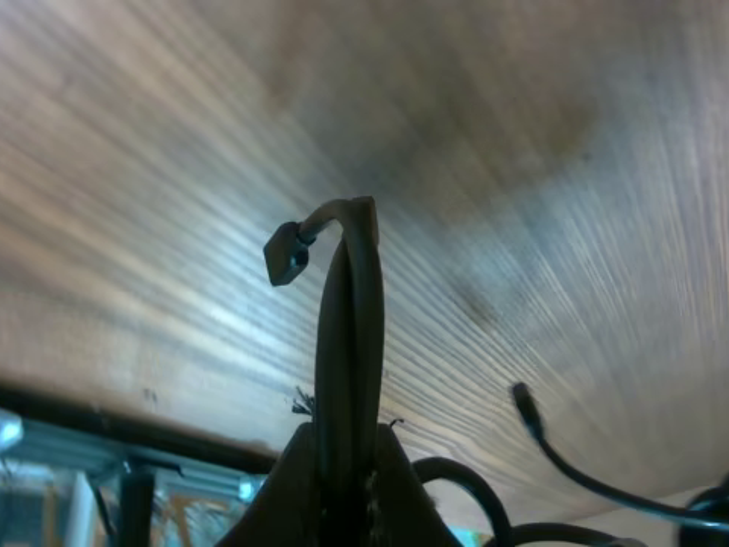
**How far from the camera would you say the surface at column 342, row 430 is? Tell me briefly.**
0.076 m from the camera.

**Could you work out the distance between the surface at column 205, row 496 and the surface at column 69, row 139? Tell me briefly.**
0.321 m

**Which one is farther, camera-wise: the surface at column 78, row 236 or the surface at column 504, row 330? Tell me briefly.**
The surface at column 504, row 330, I'd say.

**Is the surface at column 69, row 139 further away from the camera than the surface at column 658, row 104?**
No

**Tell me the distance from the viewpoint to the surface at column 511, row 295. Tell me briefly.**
That's 0.279 m.

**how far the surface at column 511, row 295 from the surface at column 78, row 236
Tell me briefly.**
About 0.217 m.

